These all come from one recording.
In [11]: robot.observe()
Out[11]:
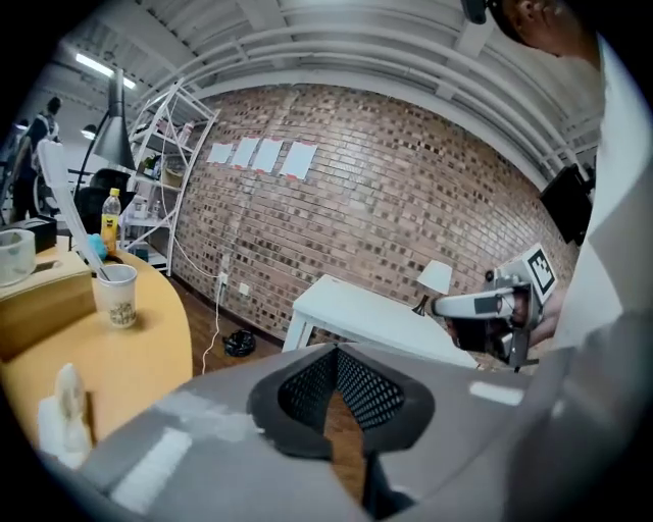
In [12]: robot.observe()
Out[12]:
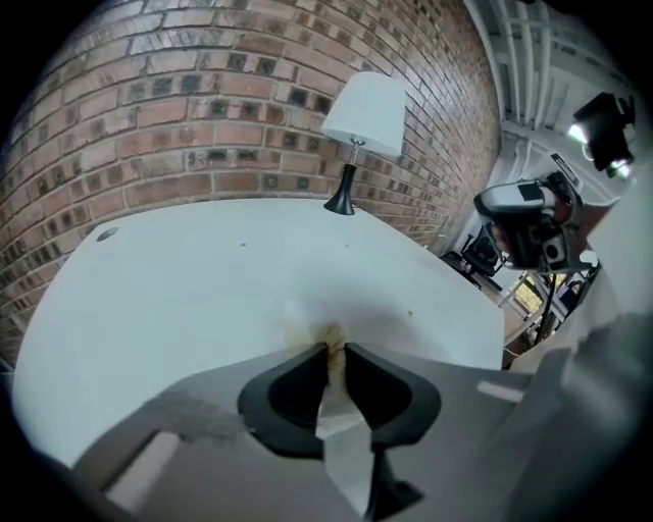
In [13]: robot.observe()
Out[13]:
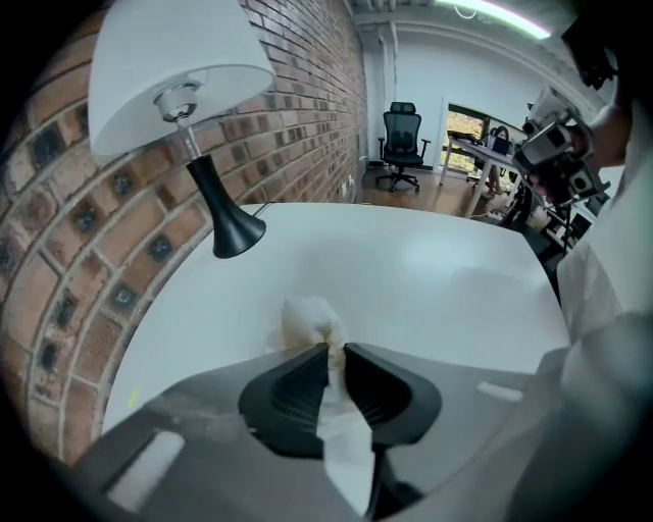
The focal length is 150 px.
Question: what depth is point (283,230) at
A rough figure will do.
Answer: 230 millimetres

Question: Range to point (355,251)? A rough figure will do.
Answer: 183 millimetres

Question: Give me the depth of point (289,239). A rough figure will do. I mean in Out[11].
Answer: 1112 millimetres

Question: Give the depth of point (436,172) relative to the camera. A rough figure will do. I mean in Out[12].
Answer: 797 millimetres

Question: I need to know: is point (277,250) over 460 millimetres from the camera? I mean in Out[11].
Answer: yes

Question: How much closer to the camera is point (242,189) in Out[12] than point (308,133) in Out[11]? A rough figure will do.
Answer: 646 millimetres

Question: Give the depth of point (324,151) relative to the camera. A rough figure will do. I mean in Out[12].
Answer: 412 millimetres

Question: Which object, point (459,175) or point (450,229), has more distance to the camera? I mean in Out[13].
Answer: point (459,175)

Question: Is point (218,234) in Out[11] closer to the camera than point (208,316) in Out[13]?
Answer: no

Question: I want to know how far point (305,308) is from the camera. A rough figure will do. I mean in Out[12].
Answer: 153 millimetres

